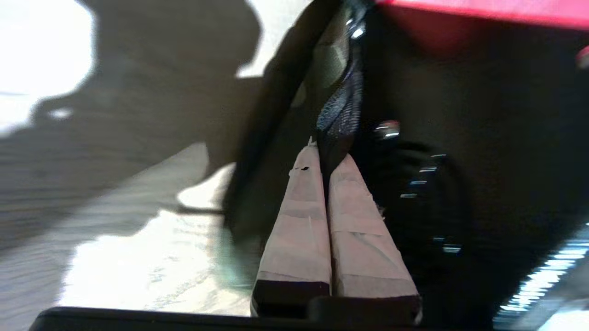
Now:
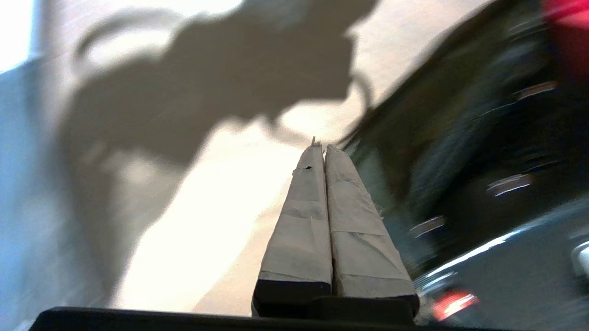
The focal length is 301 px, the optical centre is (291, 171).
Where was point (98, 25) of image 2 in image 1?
out of view
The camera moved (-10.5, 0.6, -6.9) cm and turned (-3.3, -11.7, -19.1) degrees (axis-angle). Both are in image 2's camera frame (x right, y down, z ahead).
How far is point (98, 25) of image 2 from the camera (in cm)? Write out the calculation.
Same point in image 1: out of view, so can't triangulate
Depth: about 22.1 cm
